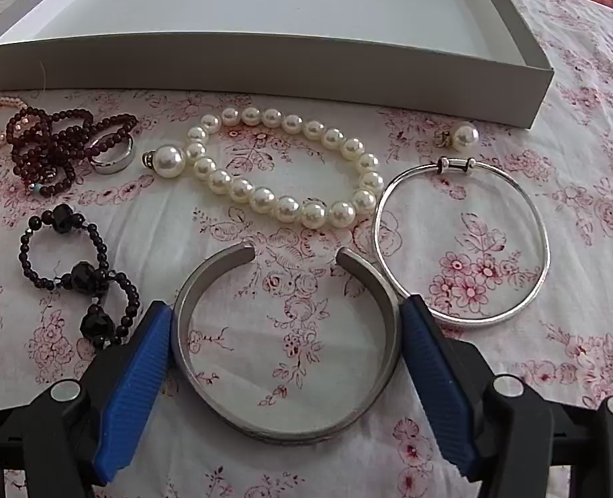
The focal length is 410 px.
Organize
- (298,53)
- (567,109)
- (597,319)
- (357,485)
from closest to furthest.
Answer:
1. (357,485)
2. (597,319)
3. (298,53)
4. (567,109)

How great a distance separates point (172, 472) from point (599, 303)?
0.515 ft

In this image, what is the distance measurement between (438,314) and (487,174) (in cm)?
7.1

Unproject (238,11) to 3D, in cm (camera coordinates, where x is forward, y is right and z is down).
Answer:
(23.1, -4.3, -15.1)

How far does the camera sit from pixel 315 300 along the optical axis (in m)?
0.132

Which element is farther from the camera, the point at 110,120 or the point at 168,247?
the point at 110,120

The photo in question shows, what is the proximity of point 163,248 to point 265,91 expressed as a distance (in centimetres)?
9.0

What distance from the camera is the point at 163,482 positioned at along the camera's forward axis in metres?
0.100

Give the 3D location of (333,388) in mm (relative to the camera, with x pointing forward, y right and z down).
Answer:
(117, 8, 41)

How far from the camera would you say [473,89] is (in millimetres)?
162

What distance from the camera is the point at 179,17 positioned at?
22.9 cm

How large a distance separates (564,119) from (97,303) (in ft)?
0.772

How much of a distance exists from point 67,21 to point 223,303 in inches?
10.18

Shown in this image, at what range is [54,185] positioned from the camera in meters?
0.154

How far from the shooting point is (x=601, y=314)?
0.127 metres

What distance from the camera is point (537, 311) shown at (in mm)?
129

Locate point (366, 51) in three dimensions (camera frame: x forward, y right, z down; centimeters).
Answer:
(15.4, 2.6, -8.0)

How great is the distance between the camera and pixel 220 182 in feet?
0.489

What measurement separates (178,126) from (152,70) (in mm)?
35

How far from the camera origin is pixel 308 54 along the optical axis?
16.0 centimetres

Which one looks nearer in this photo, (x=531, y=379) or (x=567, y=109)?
(x=531, y=379)

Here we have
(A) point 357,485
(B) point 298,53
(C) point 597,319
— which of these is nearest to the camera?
(A) point 357,485
